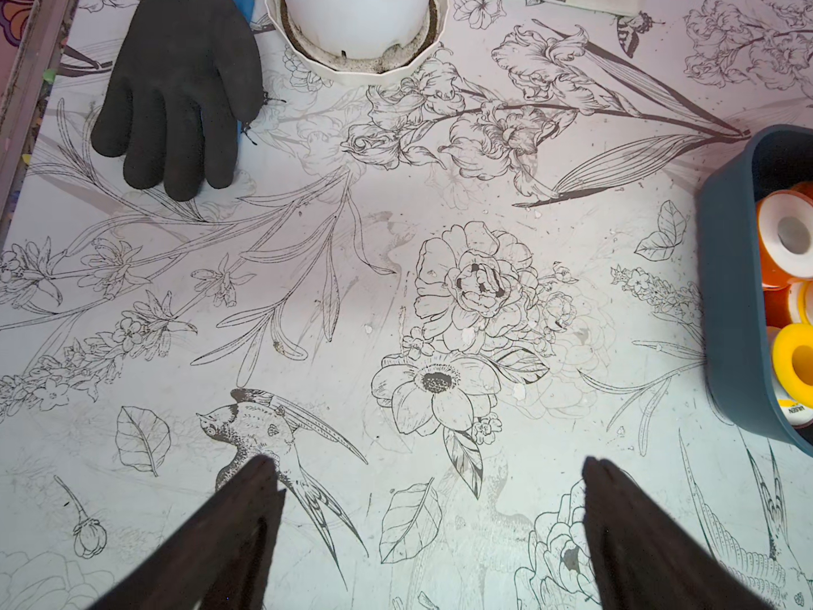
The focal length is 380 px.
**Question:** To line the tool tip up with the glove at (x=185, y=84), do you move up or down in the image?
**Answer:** up

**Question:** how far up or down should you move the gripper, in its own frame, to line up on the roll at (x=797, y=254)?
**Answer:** down: 4.4 centimeters

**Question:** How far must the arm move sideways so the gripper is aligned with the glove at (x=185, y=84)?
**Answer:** left: 19.7 centimeters

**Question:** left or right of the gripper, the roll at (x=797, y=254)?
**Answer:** right

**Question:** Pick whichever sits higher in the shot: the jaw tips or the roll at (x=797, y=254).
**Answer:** the roll at (x=797, y=254)

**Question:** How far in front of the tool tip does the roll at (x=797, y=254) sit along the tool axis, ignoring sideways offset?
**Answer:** 21.4 centimeters

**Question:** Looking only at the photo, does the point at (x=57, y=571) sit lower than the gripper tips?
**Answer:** yes

